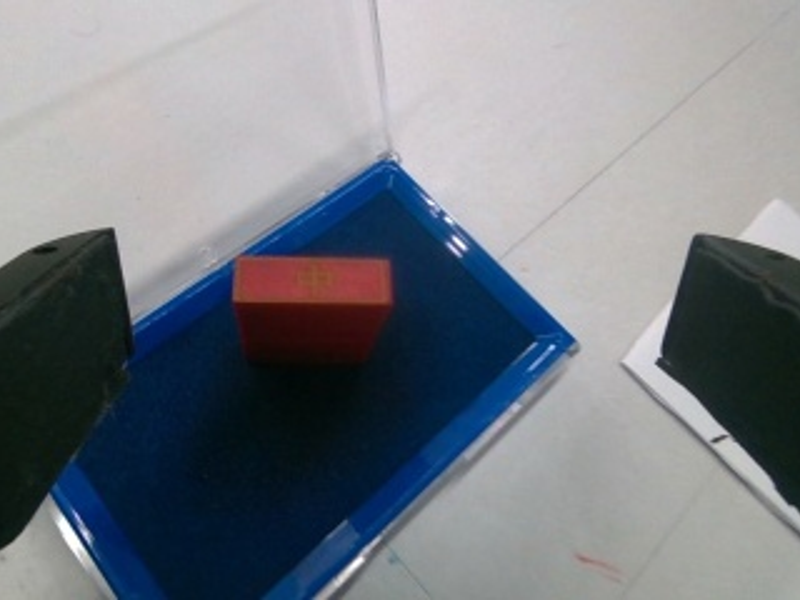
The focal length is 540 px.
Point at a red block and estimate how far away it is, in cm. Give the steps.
Pixel: (313, 303)
Opposite edges: (235, 309), (388, 312)
Size in the image = sqrt((388 - 235)^2 + (312 - 309)^2) = 153 px
Real size: about 3.2 cm
Distance from the camera = focal length * real size / size in the image = 540 * 3.2 / 153 = 11.3 cm
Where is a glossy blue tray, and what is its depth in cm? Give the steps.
Pixel: (248, 471)
Opposite edges: (181, 296), (396, 519)
Size in the image = sqrt((396 - 181)^2 + (519 - 296)^2) = 310 px
Real size: about 8.2 cm
Distance from the camera = focal length * real size / size in the image = 540 * 8.2 / 310 = 14.3 cm
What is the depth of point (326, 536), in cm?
13.1
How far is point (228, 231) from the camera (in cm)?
17.9
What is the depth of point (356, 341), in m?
0.133
